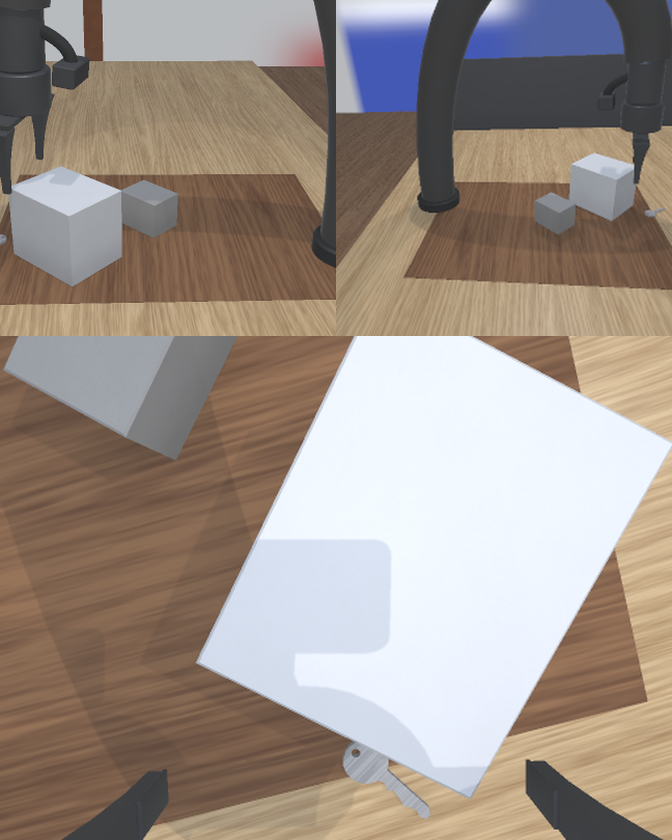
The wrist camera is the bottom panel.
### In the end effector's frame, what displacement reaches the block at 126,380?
left: 7.1 centimetres; up: 11.4 centimetres; forward: 3.9 centimetres

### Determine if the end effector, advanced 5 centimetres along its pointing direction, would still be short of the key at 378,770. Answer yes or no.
yes

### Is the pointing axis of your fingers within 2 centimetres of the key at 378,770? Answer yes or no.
no

